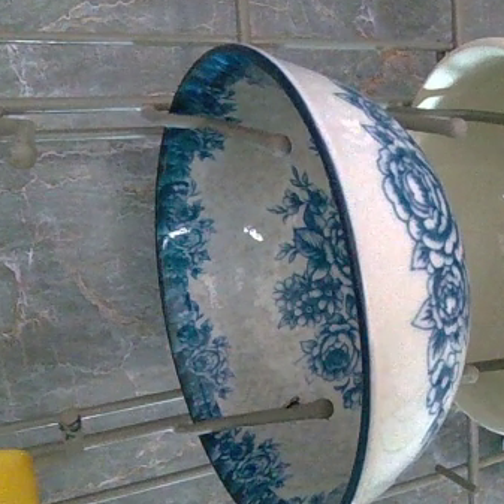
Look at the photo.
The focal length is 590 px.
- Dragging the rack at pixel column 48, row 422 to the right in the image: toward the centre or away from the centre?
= toward the centre
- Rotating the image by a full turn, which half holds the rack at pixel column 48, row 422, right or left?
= left
